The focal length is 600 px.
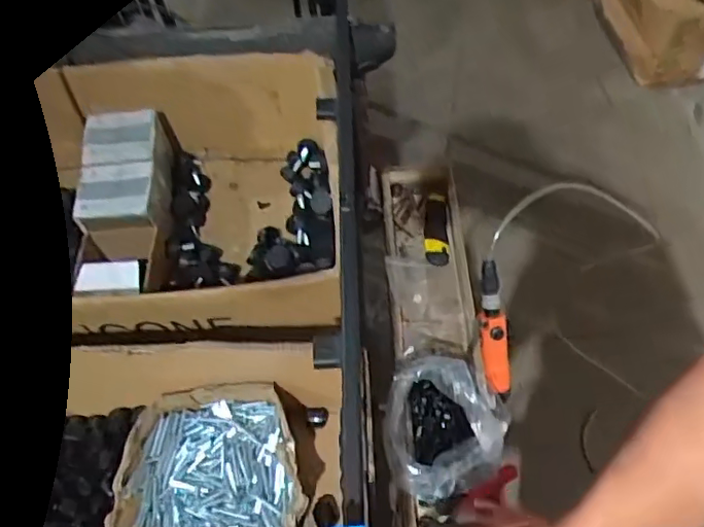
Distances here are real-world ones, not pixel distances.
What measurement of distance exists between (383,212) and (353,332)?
50.4 centimetres

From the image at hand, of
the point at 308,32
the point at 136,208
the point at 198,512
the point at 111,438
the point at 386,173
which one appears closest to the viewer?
the point at 198,512

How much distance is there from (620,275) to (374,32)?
1.477m

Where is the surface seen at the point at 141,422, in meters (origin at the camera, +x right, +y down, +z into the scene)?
(-0.207, 0.156, 0.587)

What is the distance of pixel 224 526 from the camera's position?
1.848ft

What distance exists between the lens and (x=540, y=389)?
139.0 cm

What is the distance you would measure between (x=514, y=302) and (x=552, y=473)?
23.70 inches

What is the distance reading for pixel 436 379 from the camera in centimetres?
77.0

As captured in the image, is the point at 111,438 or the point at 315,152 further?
the point at 315,152

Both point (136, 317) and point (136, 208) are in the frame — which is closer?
point (136, 317)

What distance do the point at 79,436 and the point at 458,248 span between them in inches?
24.09

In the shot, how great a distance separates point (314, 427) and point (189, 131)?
488 millimetres

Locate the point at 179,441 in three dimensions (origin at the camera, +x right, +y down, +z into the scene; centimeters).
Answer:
(-17.3, 17.8, 60.0)

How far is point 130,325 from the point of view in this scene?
24.56 inches

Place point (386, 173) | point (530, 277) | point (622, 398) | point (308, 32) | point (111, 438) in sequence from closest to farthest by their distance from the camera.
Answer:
1. point (111, 438)
2. point (308, 32)
3. point (386, 173)
4. point (622, 398)
5. point (530, 277)

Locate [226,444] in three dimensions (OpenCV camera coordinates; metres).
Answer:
(-0.125, 0.181, 0.597)

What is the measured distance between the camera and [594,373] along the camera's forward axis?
141.0cm

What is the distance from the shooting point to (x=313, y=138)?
2.722 ft

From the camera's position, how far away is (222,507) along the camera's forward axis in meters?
0.572

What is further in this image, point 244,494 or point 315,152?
point 315,152

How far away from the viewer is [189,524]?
567mm

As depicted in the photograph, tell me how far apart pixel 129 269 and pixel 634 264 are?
1.714 m

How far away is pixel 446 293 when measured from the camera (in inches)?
37.26
